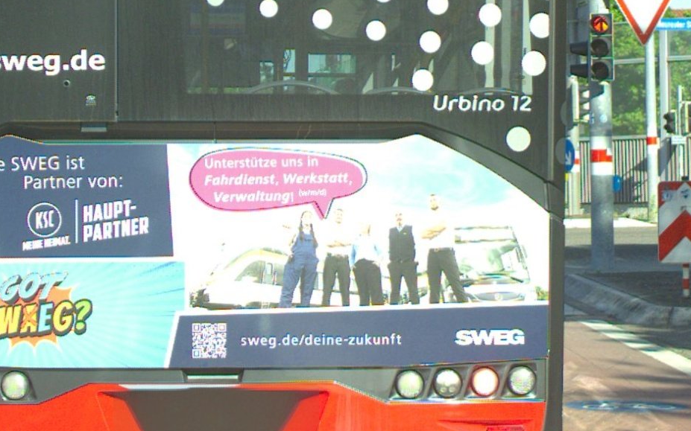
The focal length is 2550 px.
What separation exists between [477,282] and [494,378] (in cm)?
35

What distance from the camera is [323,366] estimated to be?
9.03 meters

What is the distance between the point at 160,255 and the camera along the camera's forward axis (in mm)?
9033

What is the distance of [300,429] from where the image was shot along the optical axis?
9.18 m

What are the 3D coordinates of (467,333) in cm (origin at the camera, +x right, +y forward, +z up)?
(43, 909, -42)

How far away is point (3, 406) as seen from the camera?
9.08m

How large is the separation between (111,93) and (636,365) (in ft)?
33.0

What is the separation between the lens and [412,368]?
9.08 metres

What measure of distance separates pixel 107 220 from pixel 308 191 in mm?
719

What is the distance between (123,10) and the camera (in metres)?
9.02

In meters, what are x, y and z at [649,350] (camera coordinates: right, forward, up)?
(2.35, 19.84, -1.04)

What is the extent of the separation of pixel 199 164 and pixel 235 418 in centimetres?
93

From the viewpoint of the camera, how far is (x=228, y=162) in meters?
9.44

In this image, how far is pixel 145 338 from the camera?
9.05 m

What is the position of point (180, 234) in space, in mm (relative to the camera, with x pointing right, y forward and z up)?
(-583, 9033, -65)

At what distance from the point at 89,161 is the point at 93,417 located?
2.97ft

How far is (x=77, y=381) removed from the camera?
9.05 metres

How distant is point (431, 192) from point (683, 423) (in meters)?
6.07
